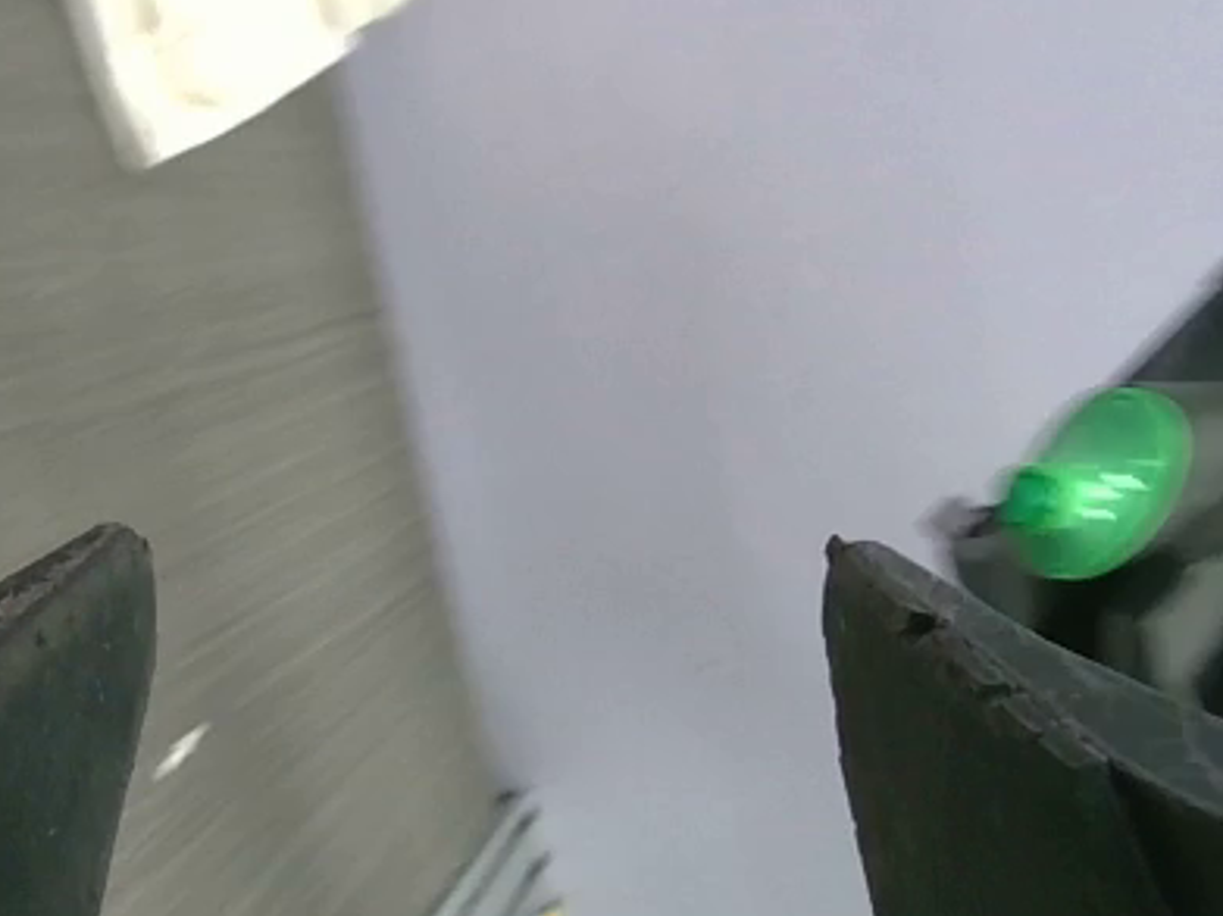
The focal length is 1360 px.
> Which side of centre, left or right, is the only one the green cap at [1090, 498] is absent from?
left
> Assuming x increases rightward, does the green cap at [1090, 498] have a smaller x-coordinate than the image's centre pixel?
no
